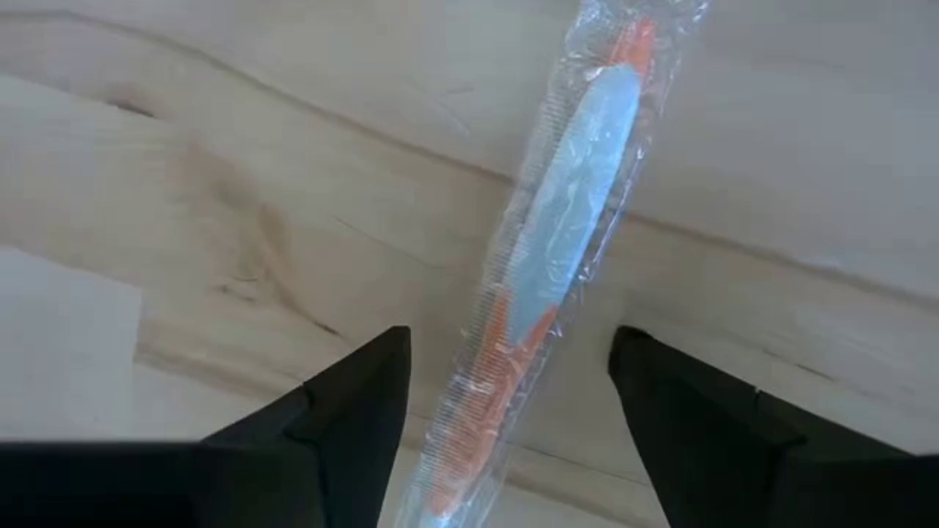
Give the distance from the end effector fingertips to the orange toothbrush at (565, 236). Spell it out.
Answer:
Three centimetres.
